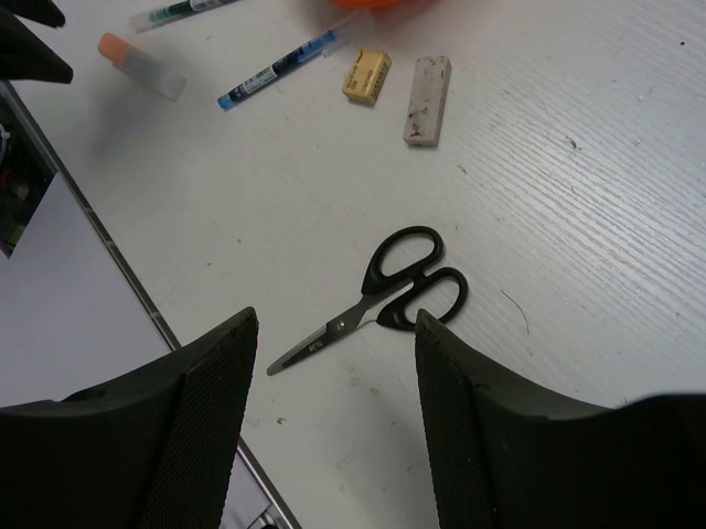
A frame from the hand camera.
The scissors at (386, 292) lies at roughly 27 centimeters from the camera.
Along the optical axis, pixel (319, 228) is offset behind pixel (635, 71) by 8 centimeters.
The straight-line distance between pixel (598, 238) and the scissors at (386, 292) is 12 centimeters.
